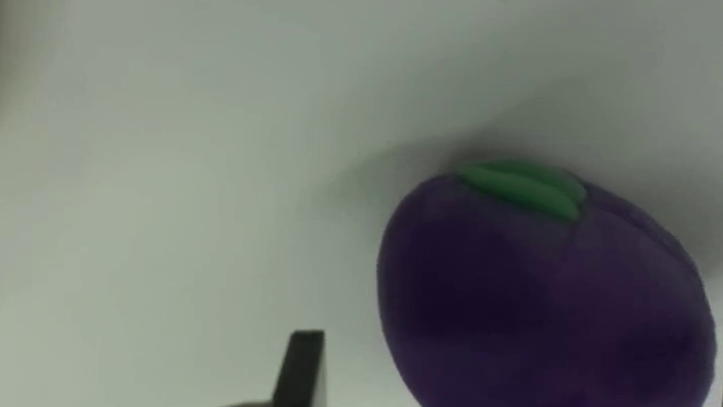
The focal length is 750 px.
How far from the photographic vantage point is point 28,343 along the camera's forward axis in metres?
0.250

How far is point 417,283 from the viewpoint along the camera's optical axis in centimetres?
16.8

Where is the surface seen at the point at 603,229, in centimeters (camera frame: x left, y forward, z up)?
(-5.3, 16.2, -0.6)

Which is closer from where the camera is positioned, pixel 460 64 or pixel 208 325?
pixel 460 64

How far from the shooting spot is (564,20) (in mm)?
192

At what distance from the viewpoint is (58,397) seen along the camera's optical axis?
0.836 feet

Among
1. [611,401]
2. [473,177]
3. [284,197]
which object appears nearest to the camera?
[611,401]

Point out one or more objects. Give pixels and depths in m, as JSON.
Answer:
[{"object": "toy", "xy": [546, 323], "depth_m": 0.155}]

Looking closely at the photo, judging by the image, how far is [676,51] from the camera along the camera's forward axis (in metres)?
0.190

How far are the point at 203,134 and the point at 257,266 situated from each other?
4.2 cm

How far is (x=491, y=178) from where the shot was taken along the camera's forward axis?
173mm

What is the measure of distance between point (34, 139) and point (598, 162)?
164mm

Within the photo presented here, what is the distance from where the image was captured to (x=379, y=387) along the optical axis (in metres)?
0.232

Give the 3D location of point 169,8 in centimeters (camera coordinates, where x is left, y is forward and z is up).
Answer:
(5.2, 20.9, 5.3)

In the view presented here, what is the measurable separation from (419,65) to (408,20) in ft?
0.038

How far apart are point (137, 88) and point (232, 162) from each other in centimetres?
3.4

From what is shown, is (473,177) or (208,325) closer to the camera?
(473,177)

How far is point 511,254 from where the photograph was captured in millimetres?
160
